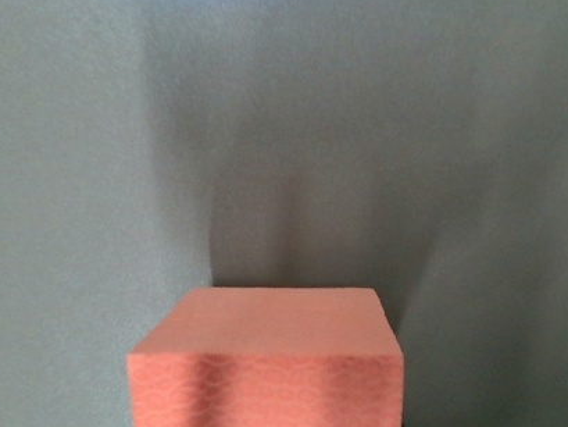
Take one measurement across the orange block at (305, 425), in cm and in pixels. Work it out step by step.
Actual span ≈ 5.6 cm
Opposite edges: (135, 425), (400, 425)
Apparent span = 400 − 135 = 265 px
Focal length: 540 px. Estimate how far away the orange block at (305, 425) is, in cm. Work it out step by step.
Depth = focal length × actual span / apparent span = 540 × 5.6 / 265 = 11.4 cm
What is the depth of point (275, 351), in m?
0.114
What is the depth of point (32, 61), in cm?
16.1
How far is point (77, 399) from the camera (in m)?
0.198
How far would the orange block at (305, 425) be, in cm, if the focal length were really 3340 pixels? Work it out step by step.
Depth = focal length × actual span / apparent span = 3340 × 5.6 / 265 = 70.6 cm
